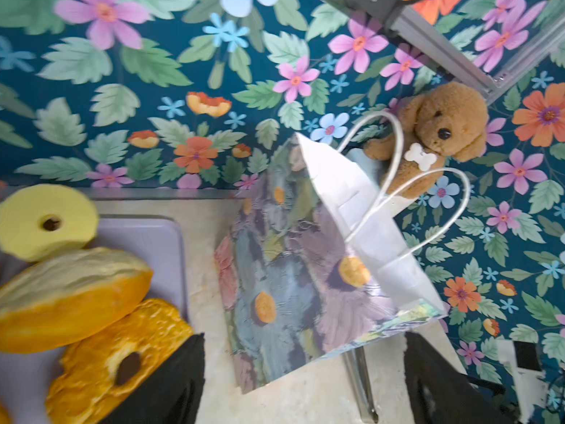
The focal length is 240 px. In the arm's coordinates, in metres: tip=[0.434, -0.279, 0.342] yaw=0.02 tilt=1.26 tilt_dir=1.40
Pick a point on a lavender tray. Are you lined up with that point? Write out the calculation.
Lavender tray: pixel (141, 232)
Where the gripper would land if lowered straight down: (179, 412)
Gap right in the image: about -0.128 m
Gap up in the image: about 0.206 m
Image right, in the arm's axes = (cos(yaw), sin(yaw)) = (cos(0.02), sin(0.02)) = (1.000, 0.020)
Image up, in the arm's axes = (-sin(yaw), cos(yaw)) = (-0.020, 1.000)
Move = gap right * image right + gap up * image up = -0.128 * (1.000, 0.020) + 0.206 * (-0.020, 1.000) = (-0.132, 0.203) m
Goal = tip + move = (0.434, -0.279) + (-0.132, 0.203) = (0.302, -0.076) m
Distance to move = sqrt((-0.132)^2 + 0.203^2) = 0.242 m
Lined up (within 0.02 m)? 0.242 >= 0.02, so no
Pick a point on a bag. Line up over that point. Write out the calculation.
Bag: pixel (326, 285)
Where the gripper would land if lowered straight down: (179, 412)
Gap right in the image: about 0.072 m
Gap up in the image: about 0.078 m
Image right, in the arm's axes = (cos(yaw), sin(yaw)) = (cos(0.02), sin(0.02)) = (1.000, 0.020)
Image up, in the arm's axes = (-sin(yaw), cos(yaw)) = (-0.020, 1.000)
Move = gap right * image right + gap up * image up = 0.072 * (1.000, 0.020) + 0.078 * (-0.020, 1.000) = (0.070, 0.079) m
Goal = tip + move = (0.434, -0.279) + (0.070, 0.079) = (0.504, -0.200) m
Distance to move = sqrt(0.070^2 + 0.079^2) = 0.106 m
Lined up to begin with (within 0.02 m)? 0.106 >= 0.02, so no
